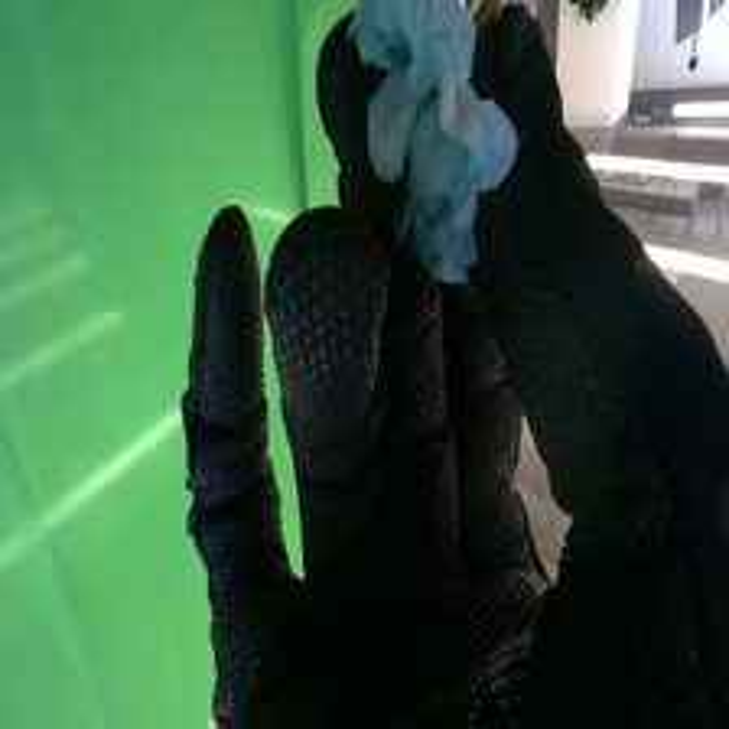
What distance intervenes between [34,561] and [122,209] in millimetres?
405

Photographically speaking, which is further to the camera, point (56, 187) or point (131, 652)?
point (131, 652)

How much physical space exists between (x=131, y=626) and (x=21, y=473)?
284mm

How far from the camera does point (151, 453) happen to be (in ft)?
2.56

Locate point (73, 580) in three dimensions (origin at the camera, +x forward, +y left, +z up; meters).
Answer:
(0.729, 0.590, -0.247)

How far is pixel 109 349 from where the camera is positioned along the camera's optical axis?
69.9 centimetres

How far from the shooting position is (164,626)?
33.66 inches

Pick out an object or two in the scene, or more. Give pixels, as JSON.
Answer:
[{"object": "light blue flower", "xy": [444, 148]}]

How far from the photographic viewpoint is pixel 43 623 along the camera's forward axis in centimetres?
70.9

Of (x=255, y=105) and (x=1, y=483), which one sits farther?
(x=255, y=105)

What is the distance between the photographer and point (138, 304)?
28.31 inches

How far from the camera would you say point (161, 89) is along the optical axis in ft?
2.26

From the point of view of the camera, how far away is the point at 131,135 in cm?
66.8

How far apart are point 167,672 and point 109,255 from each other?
22.29 inches

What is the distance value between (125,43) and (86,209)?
0.18 meters

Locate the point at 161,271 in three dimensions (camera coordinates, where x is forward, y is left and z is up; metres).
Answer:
(0.737, 0.417, 0.102)

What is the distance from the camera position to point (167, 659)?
870 millimetres
